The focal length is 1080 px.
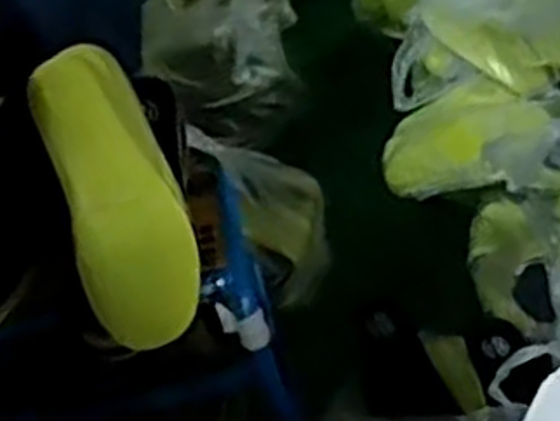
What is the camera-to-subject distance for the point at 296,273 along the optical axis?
162.0cm

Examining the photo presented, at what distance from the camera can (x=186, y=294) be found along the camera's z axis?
3.119 feet

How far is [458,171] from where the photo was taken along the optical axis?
1.571 metres

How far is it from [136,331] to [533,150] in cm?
59.5

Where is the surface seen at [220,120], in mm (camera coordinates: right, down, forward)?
(-98, -149, 1839)

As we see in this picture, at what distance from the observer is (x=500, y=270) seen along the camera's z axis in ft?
4.925

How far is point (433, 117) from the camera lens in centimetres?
166.9

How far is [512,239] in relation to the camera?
148.7 centimetres

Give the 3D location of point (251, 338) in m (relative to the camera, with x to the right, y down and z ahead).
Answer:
(-0.027, 0.121, 1.026)

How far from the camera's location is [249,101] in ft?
5.914

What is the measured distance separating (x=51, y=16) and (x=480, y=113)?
2.451ft

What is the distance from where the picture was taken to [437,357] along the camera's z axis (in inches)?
53.64

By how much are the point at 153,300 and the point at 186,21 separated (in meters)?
0.933

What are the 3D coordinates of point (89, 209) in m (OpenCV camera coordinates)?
(-0.165, 0.000, 0.975)

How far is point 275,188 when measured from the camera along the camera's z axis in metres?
1.689
